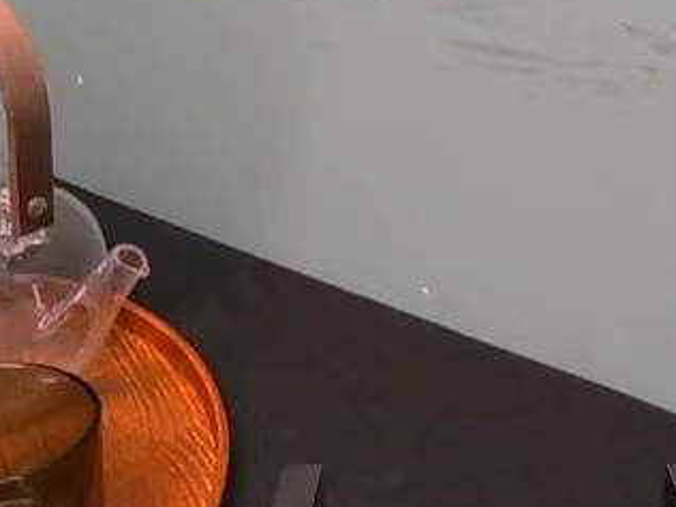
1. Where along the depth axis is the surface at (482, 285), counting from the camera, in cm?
47.6 cm
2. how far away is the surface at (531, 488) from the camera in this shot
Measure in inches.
14.1 in
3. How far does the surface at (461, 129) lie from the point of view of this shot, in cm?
45.6 cm
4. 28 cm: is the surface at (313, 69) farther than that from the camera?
yes
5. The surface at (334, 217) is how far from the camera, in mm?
524 mm
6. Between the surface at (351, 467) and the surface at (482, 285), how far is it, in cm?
15.2 cm
